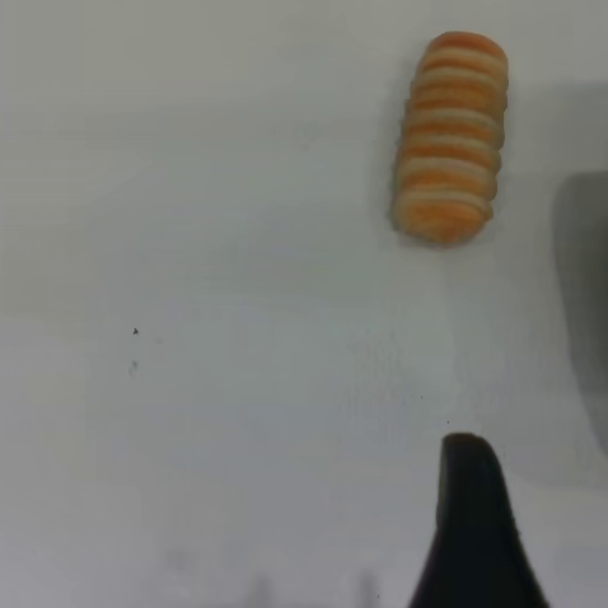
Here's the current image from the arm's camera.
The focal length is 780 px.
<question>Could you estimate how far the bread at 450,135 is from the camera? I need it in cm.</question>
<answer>47.7 centimeters, roughly.</answer>
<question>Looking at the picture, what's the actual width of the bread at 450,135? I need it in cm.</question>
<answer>I'd put it at 6.4 centimeters.</answer>
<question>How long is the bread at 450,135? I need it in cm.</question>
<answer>Around 13.5 centimeters long.</answer>
